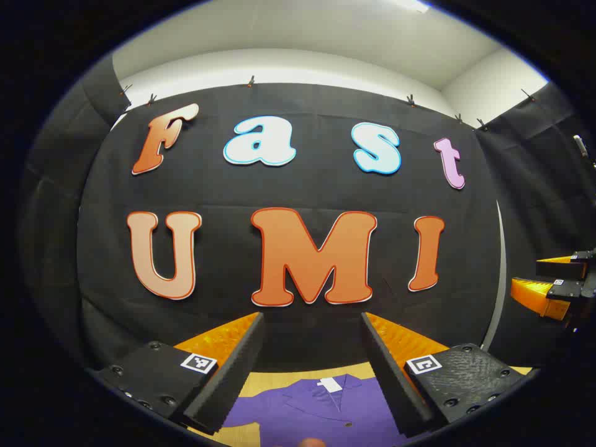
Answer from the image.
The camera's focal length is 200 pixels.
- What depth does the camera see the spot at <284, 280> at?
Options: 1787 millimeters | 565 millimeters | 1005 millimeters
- 565 millimeters
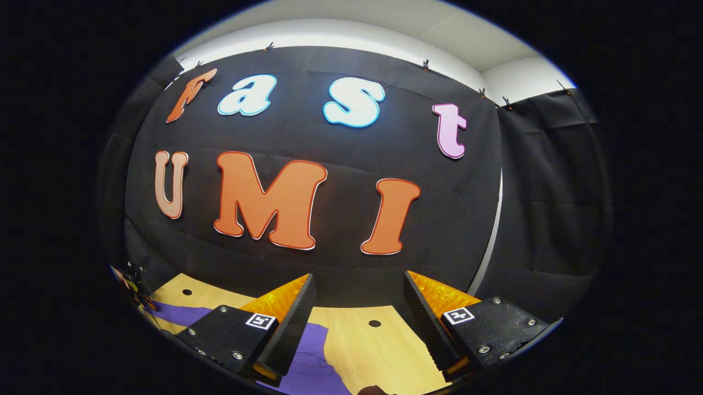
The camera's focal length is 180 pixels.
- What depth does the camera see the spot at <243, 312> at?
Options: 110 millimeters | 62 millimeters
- 62 millimeters
